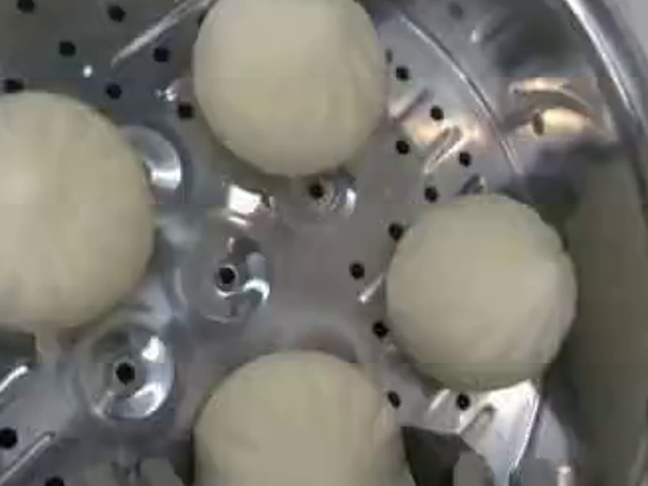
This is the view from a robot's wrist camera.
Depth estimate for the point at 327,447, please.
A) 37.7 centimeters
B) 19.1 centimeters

B)

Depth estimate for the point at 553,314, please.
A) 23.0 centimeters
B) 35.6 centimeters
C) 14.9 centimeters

A)

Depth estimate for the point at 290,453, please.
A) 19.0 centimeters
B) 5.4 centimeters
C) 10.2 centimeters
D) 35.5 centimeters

A)

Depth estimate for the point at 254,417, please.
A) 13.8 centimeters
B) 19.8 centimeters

B)

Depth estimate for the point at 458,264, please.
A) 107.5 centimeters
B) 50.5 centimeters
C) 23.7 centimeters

C)

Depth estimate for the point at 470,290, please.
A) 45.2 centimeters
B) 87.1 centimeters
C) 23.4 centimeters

C)

